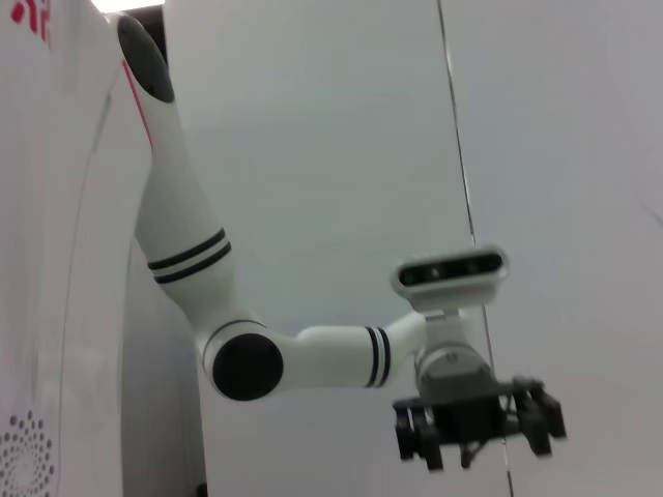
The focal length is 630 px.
Distance from camera: which is greater, the spot at pixel x=217, y=309 or the spot at pixel x=403, y=393? Use a full sentence.
=> In terms of distance to the camera, between the spot at pixel x=217, y=309 and the spot at pixel x=403, y=393 the larger belongs to the spot at pixel x=403, y=393.
Depth estimate for the spot at pixel x=317, y=66, please. Round it. Use a full sentence.
=> The camera depth at the spot at pixel x=317, y=66 is 92 centimeters.
How far does the camera sit from the spot at pixel x=394, y=104? Round it. Use a full sentence.
=> The camera is separated from the spot at pixel x=394, y=104 by 90 centimeters.
Could you estimate how far the spot at pixel x=410, y=27 is from the camera? Round it. Use a full sentence.
=> As far as I can tell, the spot at pixel x=410, y=27 is 91 centimeters from the camera.
